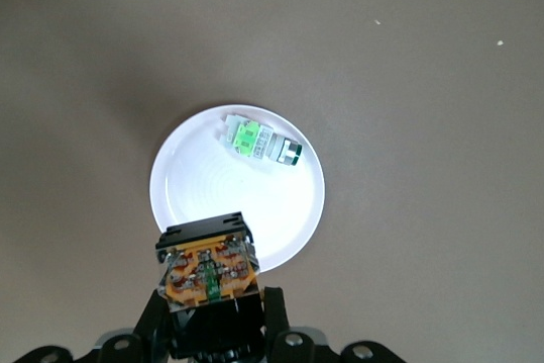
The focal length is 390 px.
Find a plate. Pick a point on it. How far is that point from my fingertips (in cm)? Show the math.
Where the fingertips would meet: pixel (217, 308), depth ≈ 16.4 cm
Plate: pixel (201, 180), depth ≈ 42.4 cm
Ahead = object depth - fingertip depth = 42.4 - 16.4 = 26.0 cm
Right of the fingertips ≈ -3.4 cm
Down from the fingertips ≈ -4.5 cm
Total distance = sqrt(ahead^2 + right^2 + down^2) = sqrt(26.0^2 + (-3.4)^2 + (-4.5)^2) = 26.6 cm
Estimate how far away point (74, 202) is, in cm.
43.2
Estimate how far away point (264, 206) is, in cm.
42.8
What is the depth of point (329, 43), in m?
0.401
